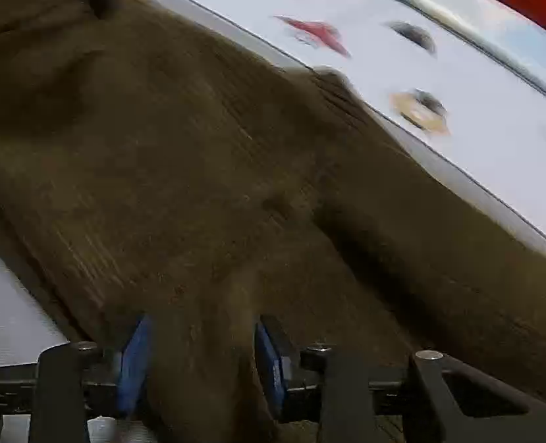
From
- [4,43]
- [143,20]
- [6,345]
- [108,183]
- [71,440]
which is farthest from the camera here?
[143,20]

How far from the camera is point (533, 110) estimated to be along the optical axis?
0.556 m

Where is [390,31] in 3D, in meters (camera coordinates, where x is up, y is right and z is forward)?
(0.230, 0.149, 0.562)

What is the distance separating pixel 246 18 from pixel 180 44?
16.1cm

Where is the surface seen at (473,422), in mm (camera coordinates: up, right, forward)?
(-31, 32, 68)

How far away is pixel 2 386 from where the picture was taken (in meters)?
0.079

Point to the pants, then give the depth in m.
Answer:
[144,134], 0.282 m

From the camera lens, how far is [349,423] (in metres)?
0.072

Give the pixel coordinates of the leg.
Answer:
[203,386]

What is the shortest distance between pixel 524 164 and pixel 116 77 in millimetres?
394

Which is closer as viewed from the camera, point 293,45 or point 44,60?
point 44,60

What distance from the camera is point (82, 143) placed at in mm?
264

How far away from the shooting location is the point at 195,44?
0.341 metres

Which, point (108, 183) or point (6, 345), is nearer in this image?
point (6, 345)

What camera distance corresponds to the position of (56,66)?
295 millimetres

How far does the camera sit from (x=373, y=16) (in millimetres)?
579

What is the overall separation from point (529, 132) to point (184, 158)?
1.393 ft

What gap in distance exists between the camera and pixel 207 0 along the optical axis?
47.6 cm

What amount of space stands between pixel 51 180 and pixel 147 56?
12.9 centimetres
